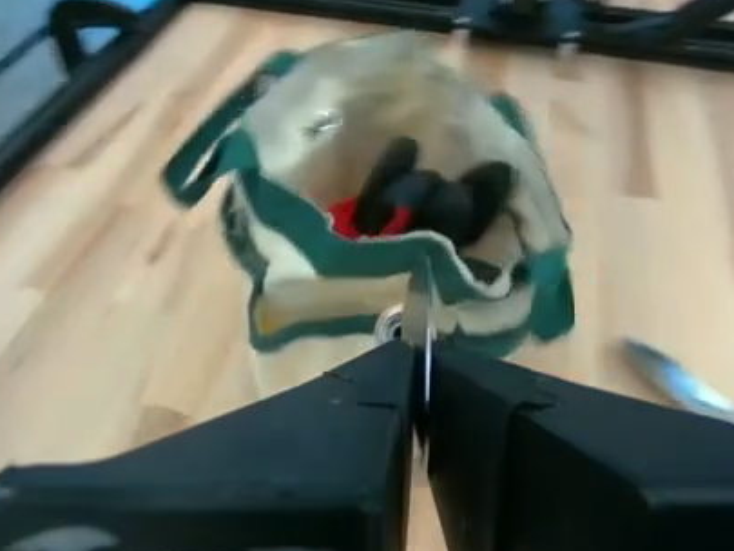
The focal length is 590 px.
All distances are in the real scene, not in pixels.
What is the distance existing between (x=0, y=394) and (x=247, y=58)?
0.382 m

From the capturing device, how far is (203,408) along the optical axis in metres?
0.328

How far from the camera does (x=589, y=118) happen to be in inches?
20.34

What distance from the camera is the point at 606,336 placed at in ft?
1.200

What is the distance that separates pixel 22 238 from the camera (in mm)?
411

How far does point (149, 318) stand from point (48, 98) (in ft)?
0.849

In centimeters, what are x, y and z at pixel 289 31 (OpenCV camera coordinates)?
(-8.2, -25.5, 61.0)

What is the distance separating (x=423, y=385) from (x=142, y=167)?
43.3 centimetres

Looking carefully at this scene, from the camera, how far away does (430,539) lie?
28.7cm

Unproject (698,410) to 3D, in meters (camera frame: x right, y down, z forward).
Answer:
(0.184, 0.075, 0.327)

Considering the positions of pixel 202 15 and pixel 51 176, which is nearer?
pixel 51 176

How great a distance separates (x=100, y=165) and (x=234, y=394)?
0.245m

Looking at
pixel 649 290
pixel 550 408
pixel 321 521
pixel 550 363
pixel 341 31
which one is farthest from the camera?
pixel 341 31

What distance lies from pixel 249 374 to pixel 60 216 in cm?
20.3

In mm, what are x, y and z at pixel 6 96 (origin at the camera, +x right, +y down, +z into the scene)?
(-1267, -628, 2026)

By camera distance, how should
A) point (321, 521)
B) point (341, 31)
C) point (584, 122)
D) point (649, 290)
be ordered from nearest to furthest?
point (321, 521) → point (649, 290) → point (584, 122) → point (341, 31)

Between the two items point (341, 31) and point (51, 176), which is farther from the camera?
point (341, 31)

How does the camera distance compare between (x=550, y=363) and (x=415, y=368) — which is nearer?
(x=415, y=368)

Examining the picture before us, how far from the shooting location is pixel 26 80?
2097 mm

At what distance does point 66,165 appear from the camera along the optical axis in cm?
46.4

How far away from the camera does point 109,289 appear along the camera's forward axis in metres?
0.383

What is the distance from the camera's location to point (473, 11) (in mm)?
596

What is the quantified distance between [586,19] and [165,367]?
52.7 centimetres
